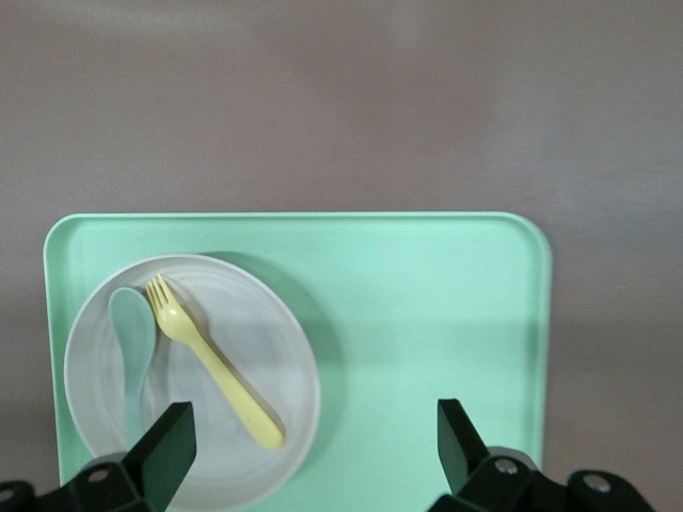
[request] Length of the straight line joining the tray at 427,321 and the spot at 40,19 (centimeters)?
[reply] approx. 37.2 centimeters
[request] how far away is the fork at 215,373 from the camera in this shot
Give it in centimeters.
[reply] approx. 31.5 centimeters
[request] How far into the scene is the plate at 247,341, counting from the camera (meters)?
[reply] approx. 0.315 meters
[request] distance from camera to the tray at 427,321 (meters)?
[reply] approx. 0.300 meters
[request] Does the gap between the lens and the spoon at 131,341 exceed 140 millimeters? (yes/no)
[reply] yes
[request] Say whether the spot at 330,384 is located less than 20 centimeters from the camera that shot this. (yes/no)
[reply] no
